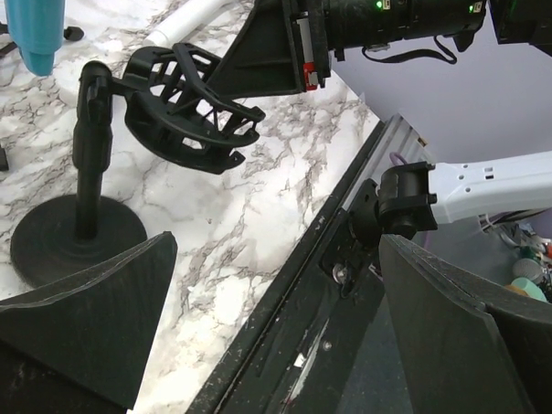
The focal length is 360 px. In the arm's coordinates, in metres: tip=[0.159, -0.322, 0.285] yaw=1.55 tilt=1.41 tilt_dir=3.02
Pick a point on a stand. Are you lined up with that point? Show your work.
Stand: pixel (71, 233)
Spot straight below the gripper: (147, 330)
Error right in the image ≈ -0.087 m
Error up in the image ≈ 0.072 m
Image right, in the arm's axes = (cos(yaw), sin(yaw)) = (cos(1.55), sin(1.55)) = (0.021, 1.000)
Image up, in the arm's axes = (-sin(yaw), cos(yaw)) = (-1.000, 0.021)
Move = error right × image right + error up × image up = -0.087 × (0.021, 1.000) + 0.072 × (-1.000, 0.021) = (-0.074, -0.085) m
Goal = tip + move = (0.159, -0.322) + (-0.074, -0.085) = (0.085, -0.407) m
Length of the move = √((-0.074)² + (-0.085)²) = 0.113 m
Lined up (within 0.02 m)? 0.113 ≥ 0.02, so no
